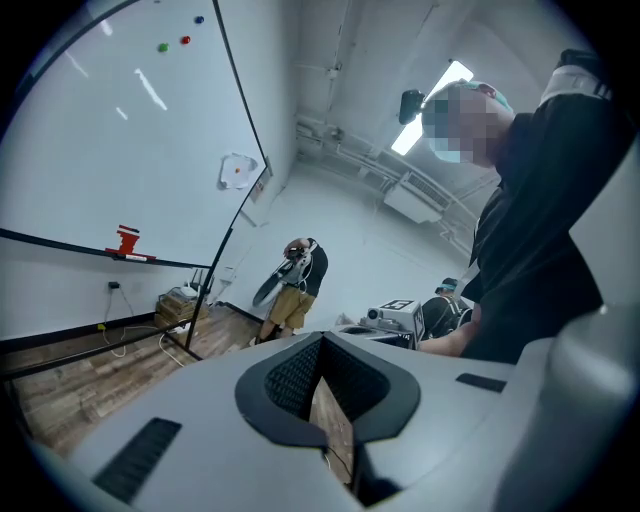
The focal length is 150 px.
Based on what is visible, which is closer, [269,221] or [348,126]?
[348,126]

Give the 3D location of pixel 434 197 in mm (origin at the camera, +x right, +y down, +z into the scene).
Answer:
(1823, -954, 1982)

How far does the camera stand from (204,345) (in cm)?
118.0

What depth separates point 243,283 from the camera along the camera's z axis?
7.656ft

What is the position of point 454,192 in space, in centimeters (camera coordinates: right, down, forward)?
(225.4, -108.8, 192.5)

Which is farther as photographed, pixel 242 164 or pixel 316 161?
pixel 316 161

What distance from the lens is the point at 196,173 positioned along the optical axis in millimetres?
516

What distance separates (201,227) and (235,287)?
189.5 centimetres

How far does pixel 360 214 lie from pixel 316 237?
925 millimetres

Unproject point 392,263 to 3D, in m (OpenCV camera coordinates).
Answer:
(1.338, 0.118, 2.636)

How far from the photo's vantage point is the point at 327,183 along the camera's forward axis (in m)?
2.64

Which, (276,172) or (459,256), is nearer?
(276,172)

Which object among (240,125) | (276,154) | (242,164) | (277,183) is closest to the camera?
(240,125)

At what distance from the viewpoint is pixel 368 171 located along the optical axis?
7.967 feet

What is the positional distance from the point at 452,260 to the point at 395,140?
114.63 inches

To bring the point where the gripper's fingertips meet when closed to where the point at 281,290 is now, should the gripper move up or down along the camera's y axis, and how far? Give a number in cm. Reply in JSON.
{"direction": "down", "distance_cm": 32.0}

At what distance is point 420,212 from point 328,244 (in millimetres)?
1754

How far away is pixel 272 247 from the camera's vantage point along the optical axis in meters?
2.43

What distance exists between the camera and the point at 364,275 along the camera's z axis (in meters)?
2.56

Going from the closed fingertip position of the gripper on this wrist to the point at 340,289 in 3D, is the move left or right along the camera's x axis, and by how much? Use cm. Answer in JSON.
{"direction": "right", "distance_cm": 33.4}

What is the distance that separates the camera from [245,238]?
2.24 m

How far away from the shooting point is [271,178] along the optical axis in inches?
81.69

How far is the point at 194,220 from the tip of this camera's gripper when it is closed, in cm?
88.3

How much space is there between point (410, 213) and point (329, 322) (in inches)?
96.48

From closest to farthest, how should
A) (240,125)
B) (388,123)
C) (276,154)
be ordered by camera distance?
1. (240,125)
2. (388,123)
3. (276,154)

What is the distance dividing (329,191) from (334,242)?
3.147ft

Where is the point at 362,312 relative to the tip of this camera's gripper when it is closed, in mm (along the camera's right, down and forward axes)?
(731, 916, 2388)
